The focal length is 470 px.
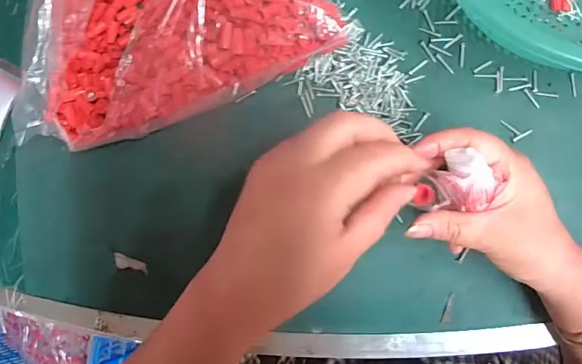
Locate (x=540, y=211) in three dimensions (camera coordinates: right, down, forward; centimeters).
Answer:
(15.0, 2.2, 25.3)

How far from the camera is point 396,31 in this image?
36.0 cm

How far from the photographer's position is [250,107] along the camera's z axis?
38.5 cm

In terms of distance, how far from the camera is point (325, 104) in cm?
37.1

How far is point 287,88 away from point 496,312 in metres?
0.248

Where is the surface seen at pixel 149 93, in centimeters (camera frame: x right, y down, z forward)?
(-11.8, -7.1, 36.8)

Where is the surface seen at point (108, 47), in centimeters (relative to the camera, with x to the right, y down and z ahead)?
(-17.7, -12.3, 40.5)

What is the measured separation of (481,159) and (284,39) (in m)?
0.183

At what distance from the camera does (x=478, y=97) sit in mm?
345

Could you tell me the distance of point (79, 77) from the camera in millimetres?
385

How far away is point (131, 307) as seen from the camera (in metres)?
0.380

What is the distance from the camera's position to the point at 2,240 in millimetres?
428

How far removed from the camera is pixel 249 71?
0.361m

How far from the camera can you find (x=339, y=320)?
0.350m
